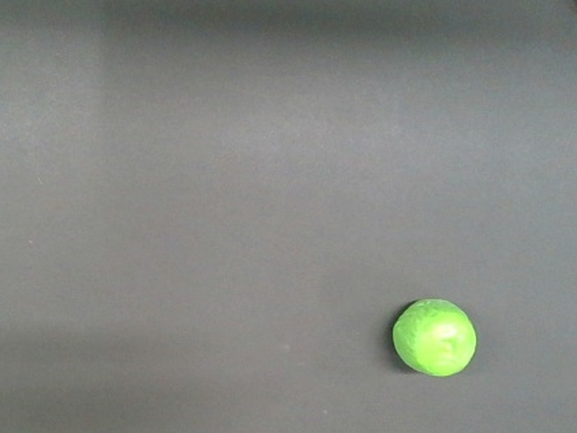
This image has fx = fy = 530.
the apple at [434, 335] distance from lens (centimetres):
49.8
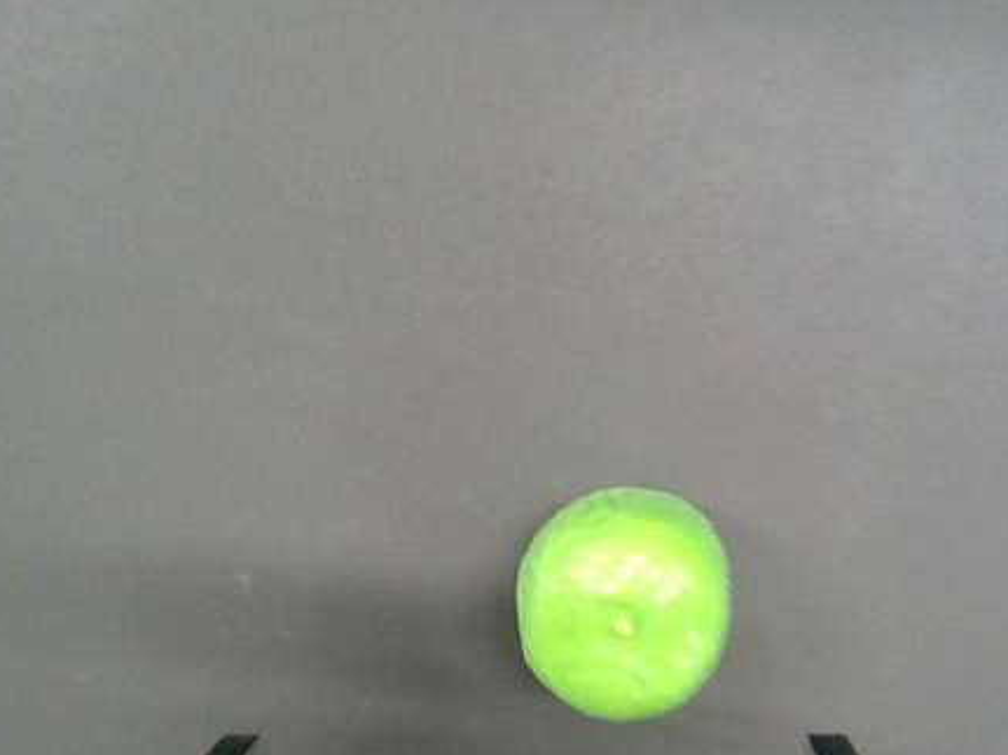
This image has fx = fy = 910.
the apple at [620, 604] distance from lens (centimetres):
26.4
